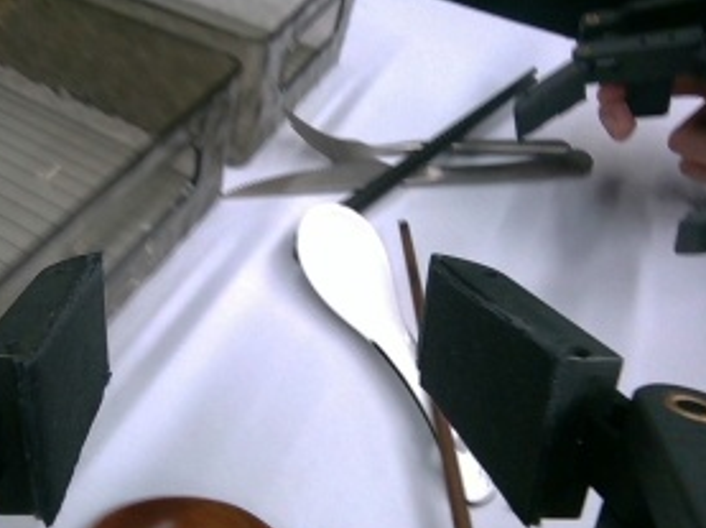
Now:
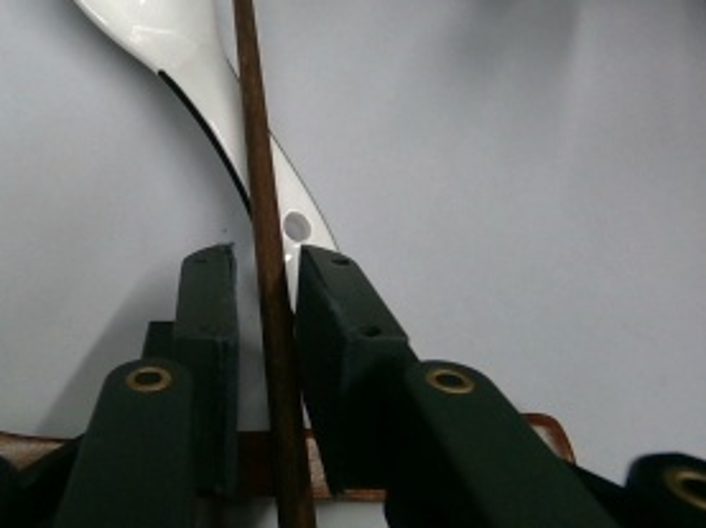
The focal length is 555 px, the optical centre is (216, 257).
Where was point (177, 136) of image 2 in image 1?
[377, 375]
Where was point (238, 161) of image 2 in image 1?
[421, 400]
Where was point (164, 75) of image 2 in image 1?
[373, 342]
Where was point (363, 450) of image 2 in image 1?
on the gripper
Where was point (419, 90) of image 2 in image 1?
hidden
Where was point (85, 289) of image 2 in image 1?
[339, 474]
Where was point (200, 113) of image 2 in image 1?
[397, 369]
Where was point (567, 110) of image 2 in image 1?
[635, 347]
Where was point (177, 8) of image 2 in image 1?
[374, 296]
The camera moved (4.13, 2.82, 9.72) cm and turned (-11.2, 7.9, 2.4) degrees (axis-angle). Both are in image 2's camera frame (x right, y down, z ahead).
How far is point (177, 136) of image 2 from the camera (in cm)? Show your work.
In image 1: (377, 375)
Lens distortion: small
Corrected for the turn = (377, 375) rotated by (11.2, -7.9, -2.4) degrees = (296, 258)
Disparity in y = 258 - 136 = 122 px
Pixels from centre = 258 - 257 = 1 px
Depth = (focal length · move down - pixels from centre · move ahead) / disparity = (555 · 2.82 - 1 · 9.72) / 122 = (1565.1 - 9.72) / 122 = 1555.38 / 122 = 12.7 cm
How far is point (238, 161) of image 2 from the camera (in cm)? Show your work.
In image 1: (421, 400)
Lens distortion: small
Corrected for the turn = (421, 400) rotated by (11.2, -7.9, -2.4) degrees = (336, 279)
Disparity in y = 279 - 161 = 118 px
Pixels from centre = 279 - 257 = 22 px
Depth = (focal length · move down - pixels from centre · move ahead) / disparity = (555 · 2.82 - 22 · 9.72) / 118 = (1565.1 - 213.84) / 118 = 1351.26 / 118 = 11.5 cm
